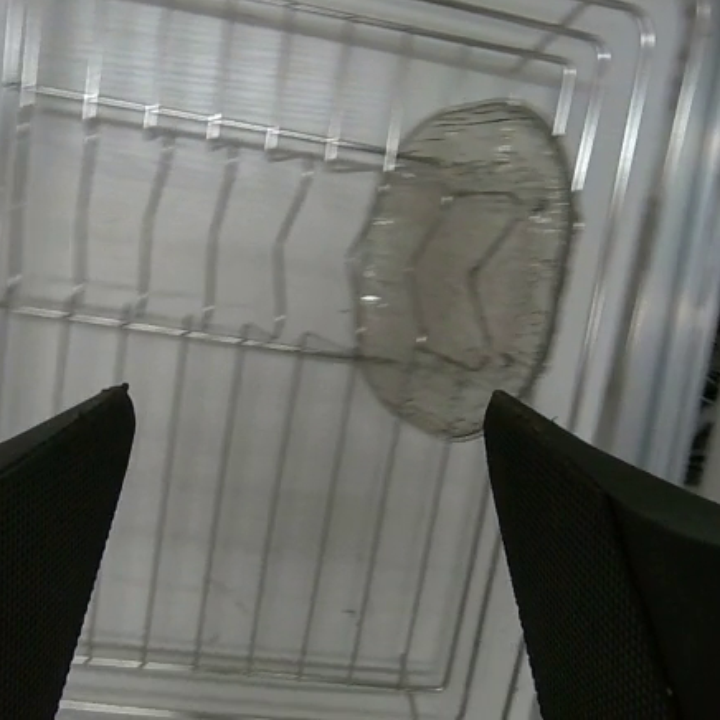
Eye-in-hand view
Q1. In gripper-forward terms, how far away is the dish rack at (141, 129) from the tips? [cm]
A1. approximately 21.7 cm

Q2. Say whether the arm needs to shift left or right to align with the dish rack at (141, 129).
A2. left

